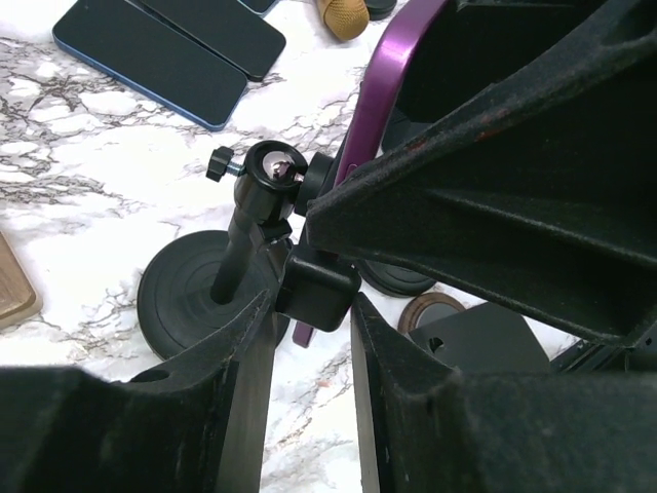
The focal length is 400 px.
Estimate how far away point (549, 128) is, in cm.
7.2
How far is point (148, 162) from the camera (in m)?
0.323
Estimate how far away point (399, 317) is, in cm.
37.9
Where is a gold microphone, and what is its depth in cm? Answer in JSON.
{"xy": [345, 17], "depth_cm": 42.3}
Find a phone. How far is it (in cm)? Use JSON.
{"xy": [110, 35], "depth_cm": 33.2}
